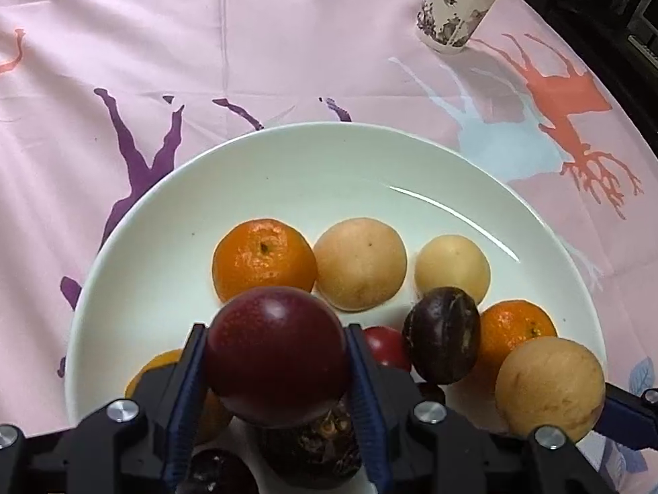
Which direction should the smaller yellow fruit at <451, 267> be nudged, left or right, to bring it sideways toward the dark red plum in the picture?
Left.
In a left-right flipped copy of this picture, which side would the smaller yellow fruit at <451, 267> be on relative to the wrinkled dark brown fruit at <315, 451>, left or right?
Left.
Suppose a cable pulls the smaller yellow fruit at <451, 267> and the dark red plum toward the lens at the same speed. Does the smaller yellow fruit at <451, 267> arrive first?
No.
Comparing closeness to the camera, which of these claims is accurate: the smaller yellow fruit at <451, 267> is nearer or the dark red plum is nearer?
The dark red plum is nearer.
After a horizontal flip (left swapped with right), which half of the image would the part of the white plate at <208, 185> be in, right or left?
Right.
